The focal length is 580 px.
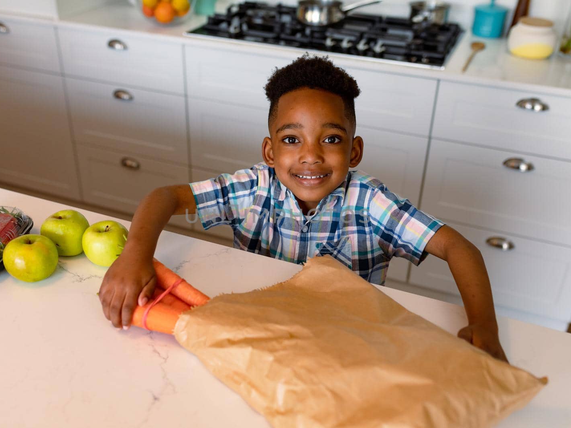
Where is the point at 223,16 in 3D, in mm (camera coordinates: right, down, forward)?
(-236, -755, 2219)

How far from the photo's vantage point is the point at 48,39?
2255 mm

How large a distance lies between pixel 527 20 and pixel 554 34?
106 millimetres

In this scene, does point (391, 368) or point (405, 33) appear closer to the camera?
point (391, 368)

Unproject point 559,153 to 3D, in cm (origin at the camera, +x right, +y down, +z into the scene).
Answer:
(84, -19, 179)

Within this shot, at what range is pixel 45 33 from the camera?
7.37 ft

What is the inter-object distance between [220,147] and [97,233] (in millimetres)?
1262

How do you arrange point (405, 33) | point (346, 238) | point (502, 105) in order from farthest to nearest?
point (405, 33), point (502, 105), point (346, 238)

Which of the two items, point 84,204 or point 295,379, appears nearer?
point 295,379

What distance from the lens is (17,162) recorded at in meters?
2.66

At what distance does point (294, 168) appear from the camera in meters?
1.13

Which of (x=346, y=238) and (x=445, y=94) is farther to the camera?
(x=445, y=94)

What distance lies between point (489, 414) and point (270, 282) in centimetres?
40

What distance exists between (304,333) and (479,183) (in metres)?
1.37

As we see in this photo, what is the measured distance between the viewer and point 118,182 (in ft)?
8.16

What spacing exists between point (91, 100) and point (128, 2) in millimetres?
488

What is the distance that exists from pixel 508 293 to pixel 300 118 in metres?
1.33

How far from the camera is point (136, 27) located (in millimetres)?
2169

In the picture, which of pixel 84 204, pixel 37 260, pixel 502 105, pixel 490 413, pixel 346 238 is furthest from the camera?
pixel 84 204

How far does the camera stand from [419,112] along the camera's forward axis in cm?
188

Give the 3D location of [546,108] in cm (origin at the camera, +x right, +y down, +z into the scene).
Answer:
(77, -31, 173)

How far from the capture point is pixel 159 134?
2293mm

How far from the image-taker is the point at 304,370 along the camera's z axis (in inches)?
27.0
